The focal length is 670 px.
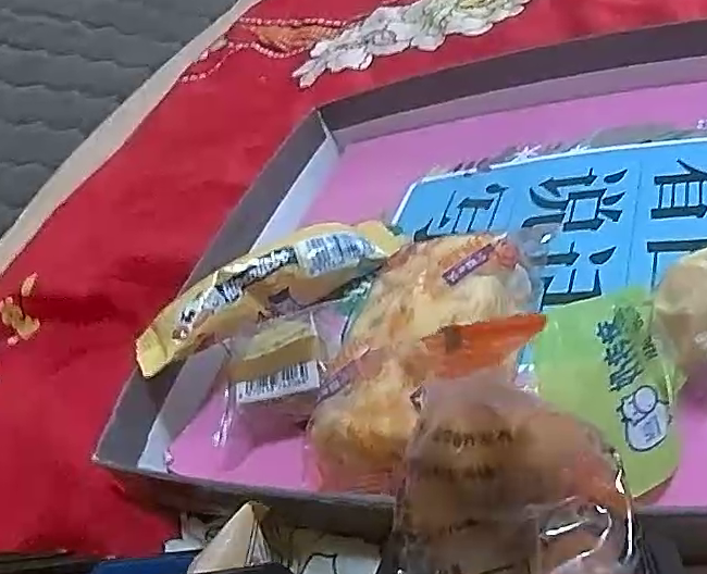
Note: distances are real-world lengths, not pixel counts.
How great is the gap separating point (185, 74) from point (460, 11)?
320mm

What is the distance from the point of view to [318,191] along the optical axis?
355mm

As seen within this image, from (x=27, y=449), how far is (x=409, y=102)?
273 millimetres

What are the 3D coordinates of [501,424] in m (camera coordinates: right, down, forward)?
(0.023, 0.022, 0.102)

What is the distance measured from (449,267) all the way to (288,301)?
0.09 m

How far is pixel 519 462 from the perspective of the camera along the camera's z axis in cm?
9.9

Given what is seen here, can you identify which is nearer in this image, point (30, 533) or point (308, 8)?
point (30, 533)

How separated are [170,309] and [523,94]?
0.625ft

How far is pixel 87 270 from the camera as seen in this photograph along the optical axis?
0.41 m

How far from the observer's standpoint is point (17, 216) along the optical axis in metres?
0.69

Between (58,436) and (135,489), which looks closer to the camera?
(135,489)

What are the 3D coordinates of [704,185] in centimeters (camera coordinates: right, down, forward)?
(12.4, -4.0, 21.7)

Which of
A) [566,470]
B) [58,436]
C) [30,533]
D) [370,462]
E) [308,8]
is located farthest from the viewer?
[308,8]

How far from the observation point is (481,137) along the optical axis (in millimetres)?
315

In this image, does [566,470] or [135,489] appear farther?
[135,489]

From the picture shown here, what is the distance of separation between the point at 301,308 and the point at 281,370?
53mm

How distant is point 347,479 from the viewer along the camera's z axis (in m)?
0.19

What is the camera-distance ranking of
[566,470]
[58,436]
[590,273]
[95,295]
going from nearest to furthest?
[566,470] < [590,273] < [58,436] < [95,295]

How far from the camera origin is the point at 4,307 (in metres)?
0.44

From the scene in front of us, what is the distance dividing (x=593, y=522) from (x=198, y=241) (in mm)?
297

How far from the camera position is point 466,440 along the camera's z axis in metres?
0.10

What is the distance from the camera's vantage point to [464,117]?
0.33 metres

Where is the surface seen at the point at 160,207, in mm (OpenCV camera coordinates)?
(-127, -53, 421)
